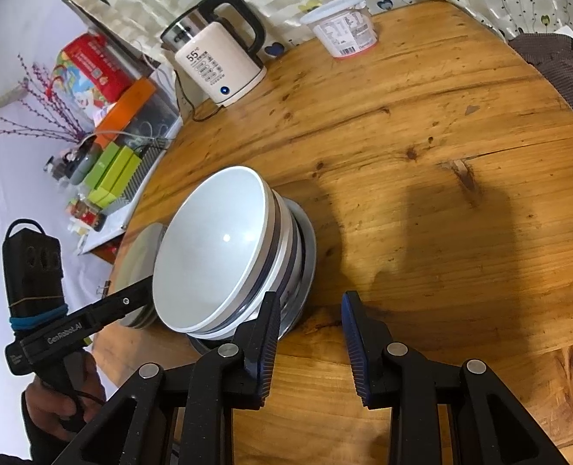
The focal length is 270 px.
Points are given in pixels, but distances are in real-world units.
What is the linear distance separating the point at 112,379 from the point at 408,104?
0.549 m

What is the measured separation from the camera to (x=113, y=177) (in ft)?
2.091

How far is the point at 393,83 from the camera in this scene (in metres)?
0.255

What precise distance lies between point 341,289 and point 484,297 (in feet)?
0.312

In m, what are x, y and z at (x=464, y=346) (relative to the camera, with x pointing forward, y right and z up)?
(0.111, 0.096, -0.064)

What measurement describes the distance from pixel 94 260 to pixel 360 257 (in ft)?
4.543

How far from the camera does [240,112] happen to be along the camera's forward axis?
0.465 meters

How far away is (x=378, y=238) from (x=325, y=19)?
33.8 cm

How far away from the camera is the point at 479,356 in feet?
0.337

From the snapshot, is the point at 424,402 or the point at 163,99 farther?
the point at 163,99

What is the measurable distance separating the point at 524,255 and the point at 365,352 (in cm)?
12.1

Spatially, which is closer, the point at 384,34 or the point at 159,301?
the point at 159,301

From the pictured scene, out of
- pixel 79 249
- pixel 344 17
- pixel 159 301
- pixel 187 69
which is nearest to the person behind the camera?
pixel 159 301

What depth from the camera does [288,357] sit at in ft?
0.566

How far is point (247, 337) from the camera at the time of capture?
8.9 centimetres

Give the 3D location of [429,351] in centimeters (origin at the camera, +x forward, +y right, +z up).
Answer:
(12.2, 7.8, -6.8)

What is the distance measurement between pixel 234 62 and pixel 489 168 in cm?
51.8

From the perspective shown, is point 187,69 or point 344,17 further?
point 187,69

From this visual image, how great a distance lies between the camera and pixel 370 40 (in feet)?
1.060

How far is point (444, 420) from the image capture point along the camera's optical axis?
3.81 inches

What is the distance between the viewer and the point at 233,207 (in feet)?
0.611

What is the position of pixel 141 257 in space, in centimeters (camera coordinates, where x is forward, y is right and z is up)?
(34.7, -21.4, -3.7)

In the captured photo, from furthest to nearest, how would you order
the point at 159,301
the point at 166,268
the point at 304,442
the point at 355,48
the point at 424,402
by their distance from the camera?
the point at 355,48, the point at 166,268, the point at 159,301, the point at 304,442, the point at 424,402
